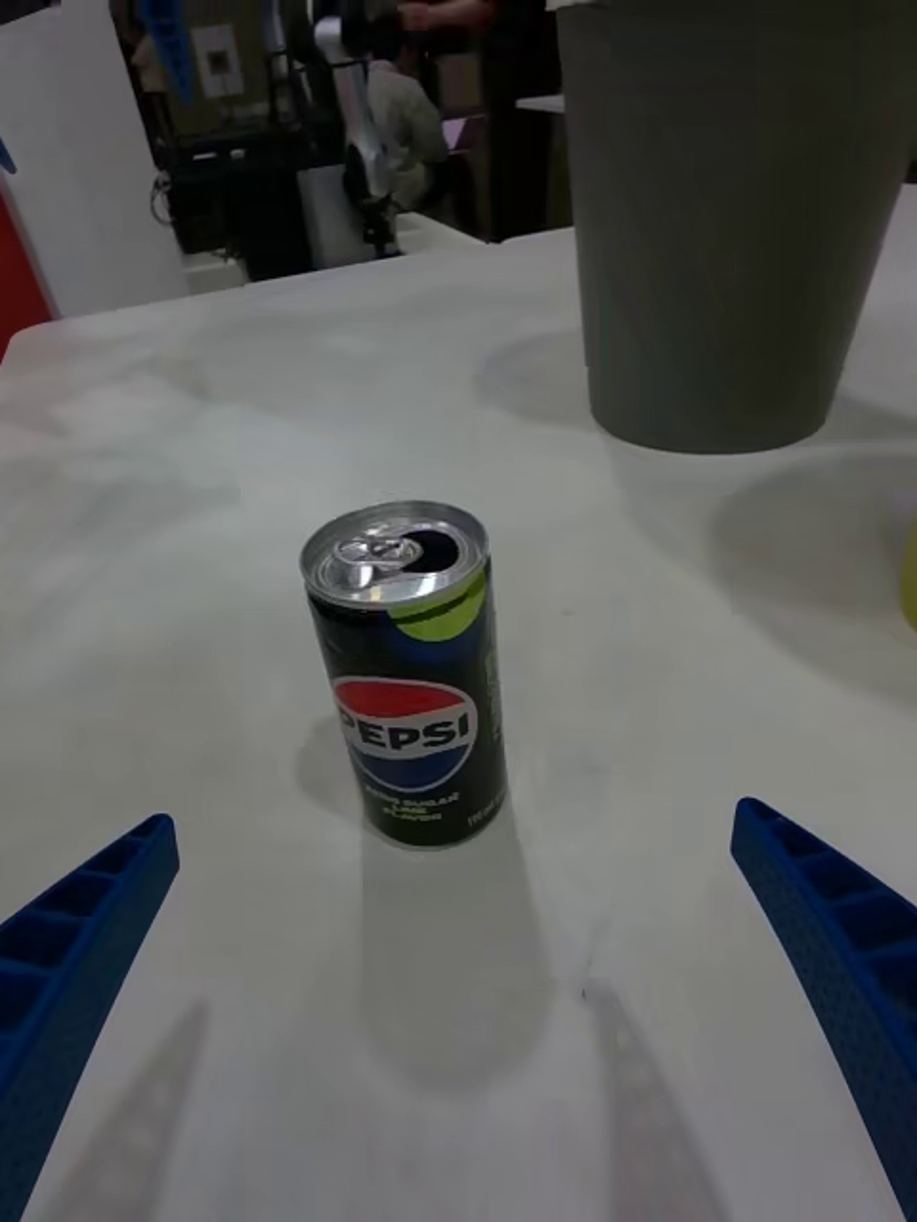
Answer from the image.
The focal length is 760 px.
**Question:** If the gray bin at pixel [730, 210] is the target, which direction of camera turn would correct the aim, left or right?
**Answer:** Right

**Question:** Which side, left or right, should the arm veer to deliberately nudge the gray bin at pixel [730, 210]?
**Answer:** Right

